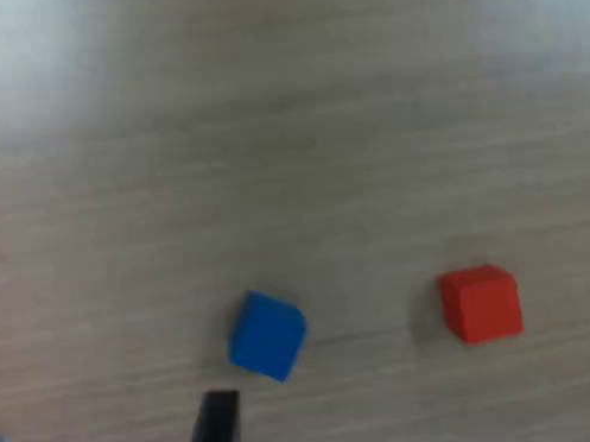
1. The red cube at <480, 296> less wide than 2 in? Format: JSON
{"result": true}
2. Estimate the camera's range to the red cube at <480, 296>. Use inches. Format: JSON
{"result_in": 12.1}
